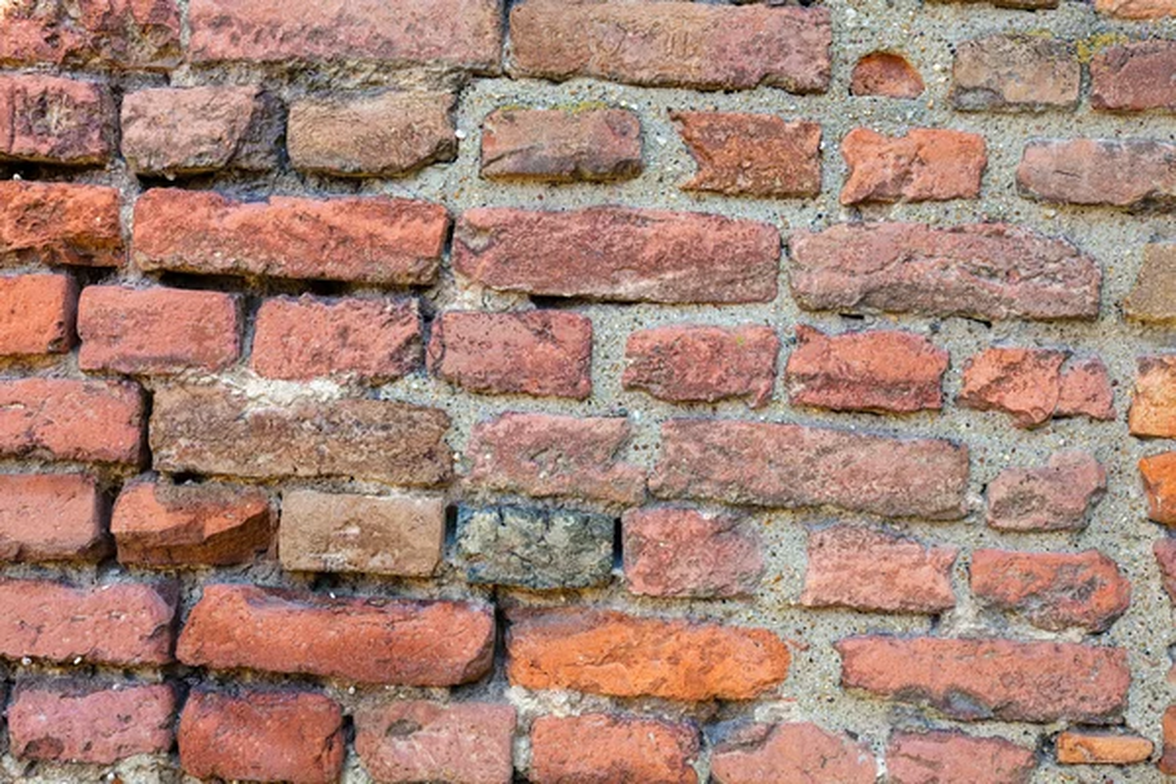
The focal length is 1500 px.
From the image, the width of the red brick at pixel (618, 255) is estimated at 22.0 centimetres.
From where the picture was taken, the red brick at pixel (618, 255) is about 101.2 centimetres away.
